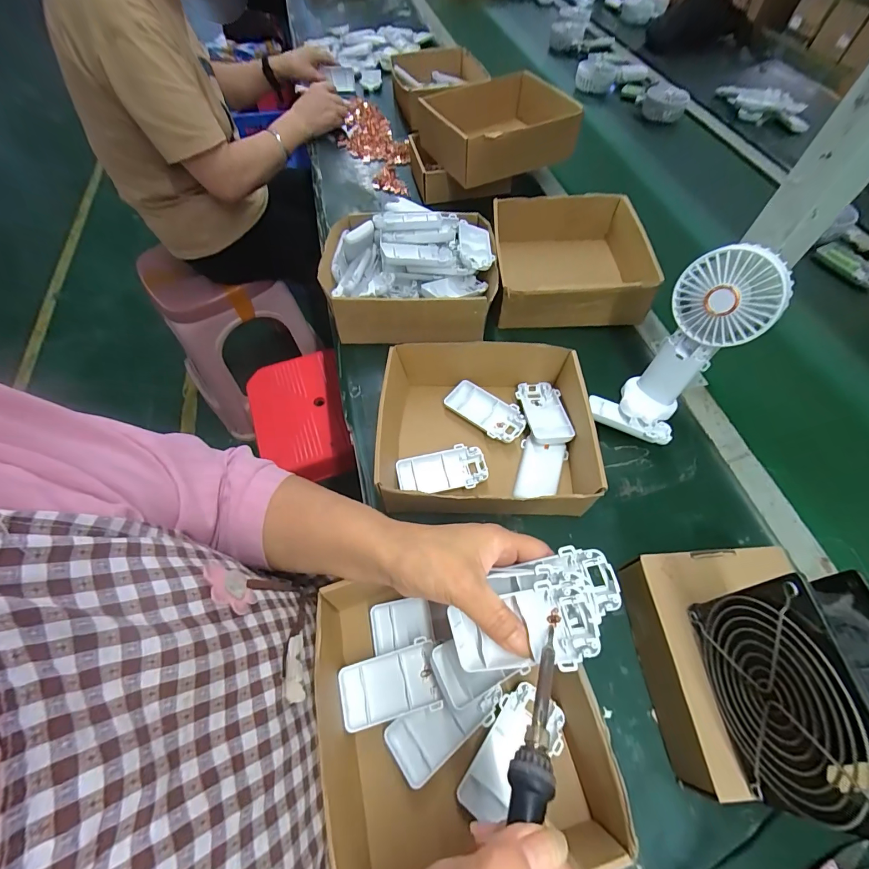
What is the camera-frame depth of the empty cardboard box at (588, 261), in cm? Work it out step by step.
Opposite edges: (498, 263), (659, 263)
Physical size parallel to the image plane ≈ 23.3 cm
Apparent size = 659 − 498 = 161 px
Focal length ≈ 400 px
Distance = focal length × physical size ÷ apparent size = 400 × 23.3 ÷ 161 = 57.9 cm
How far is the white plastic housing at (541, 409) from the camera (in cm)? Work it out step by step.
Opposite edges: (533, 383), (558, 444)
Physical size parallel to the image plane ≈ 7.7 cm
Apparent size = √((558 − 533)² + (444 − 383)²) = 66 px
Distance = focal length × physical size ÷ apparent size = 400 × 7.7 ÷ 66 = 46.7 cm
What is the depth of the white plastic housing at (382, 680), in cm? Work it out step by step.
Opposite edges: (341, 703), (432, 671)
Physical size parallel to the image plane ≈ 7.9 cm
Apparent size = √((432 − 341)² + (703 − 671)²) = 96 px
Distance = focal length × physical size ÷ apparent size = 400 × 7.9 ÷ 96 = 32.9 cm
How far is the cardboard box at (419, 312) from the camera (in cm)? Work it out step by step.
Opposite edges: (318, 278), (498, 278)
Physical size parallel to the image plane ≈ 24.9 cm
Apparent size = 498 − 318 = 180 px
Distance = focal length × physical size ÷ apparent size = 400 × 24.9 ÷ 180 = 55.3 cm
